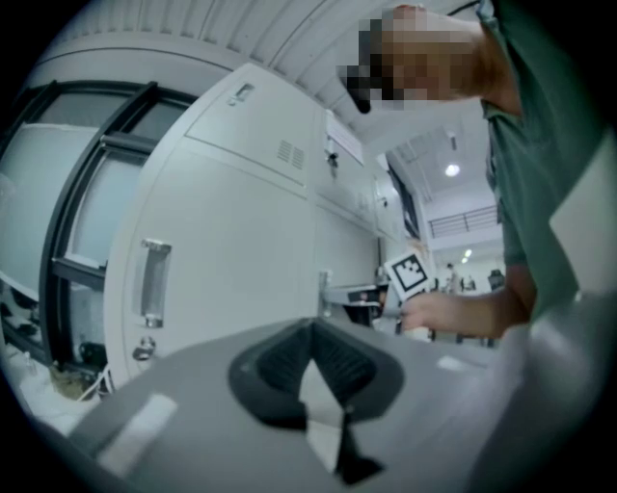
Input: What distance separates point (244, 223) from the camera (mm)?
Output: 210 millimetres
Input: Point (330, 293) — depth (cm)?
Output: 26.8 centimetres
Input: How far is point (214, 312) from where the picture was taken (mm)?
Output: 163 millimetres
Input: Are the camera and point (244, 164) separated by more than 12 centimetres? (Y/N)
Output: Y
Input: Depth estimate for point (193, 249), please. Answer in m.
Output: 0.160 metres
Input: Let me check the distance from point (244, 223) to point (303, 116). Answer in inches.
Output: 15.6 inches
